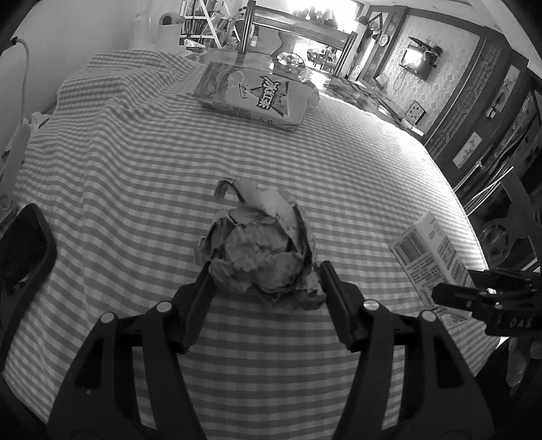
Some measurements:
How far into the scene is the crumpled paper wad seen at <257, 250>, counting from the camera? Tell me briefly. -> About 87 mm from the camera.
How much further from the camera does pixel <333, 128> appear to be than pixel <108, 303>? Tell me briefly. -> Around 212 mm deeper.
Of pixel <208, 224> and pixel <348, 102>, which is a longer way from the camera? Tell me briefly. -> Pixel <348, 102> sits farther back.
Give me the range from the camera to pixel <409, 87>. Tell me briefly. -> Its depth is about 2305 mm.
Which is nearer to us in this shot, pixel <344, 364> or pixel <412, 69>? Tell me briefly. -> Pixel <344, 364>.
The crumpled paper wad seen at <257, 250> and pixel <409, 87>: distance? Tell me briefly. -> Somewhere around 3724 mm.
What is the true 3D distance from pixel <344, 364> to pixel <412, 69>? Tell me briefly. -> Looks like 3803 mm.
